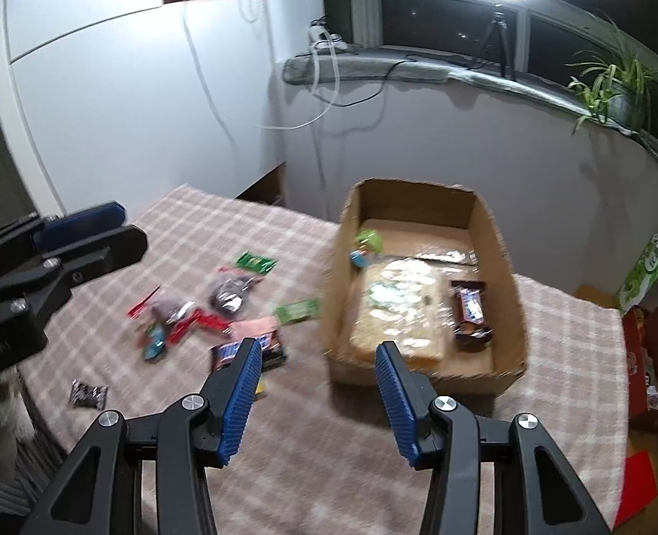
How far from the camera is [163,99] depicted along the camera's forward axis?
0.425 meters

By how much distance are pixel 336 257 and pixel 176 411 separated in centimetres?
21.5

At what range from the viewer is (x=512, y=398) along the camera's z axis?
212 mm

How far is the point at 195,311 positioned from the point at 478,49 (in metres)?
1.426

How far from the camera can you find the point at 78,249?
8.1 centimetres

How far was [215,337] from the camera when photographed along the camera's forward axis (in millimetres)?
279

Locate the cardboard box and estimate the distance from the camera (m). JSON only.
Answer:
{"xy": [511, 305], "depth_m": 0.227}

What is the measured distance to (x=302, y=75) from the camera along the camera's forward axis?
621 millimetres

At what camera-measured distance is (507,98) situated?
1.488 feet

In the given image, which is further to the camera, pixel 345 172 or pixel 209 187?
pixel 345 172

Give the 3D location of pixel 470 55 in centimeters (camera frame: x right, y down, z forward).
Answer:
(64.0, -93.9, 93.3)

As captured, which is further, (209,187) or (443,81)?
(209,187)

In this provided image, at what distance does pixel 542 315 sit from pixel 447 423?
29.8cm

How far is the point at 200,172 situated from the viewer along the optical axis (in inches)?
23.00

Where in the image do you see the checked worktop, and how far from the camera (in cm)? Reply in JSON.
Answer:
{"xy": [314, 471], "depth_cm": 18.5}

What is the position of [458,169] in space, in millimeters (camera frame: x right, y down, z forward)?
(309, -232, 621)

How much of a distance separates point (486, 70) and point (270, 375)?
0.735 metres

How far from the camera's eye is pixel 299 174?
86.6 cm

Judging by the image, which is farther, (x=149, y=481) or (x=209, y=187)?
(x=209, y=187)
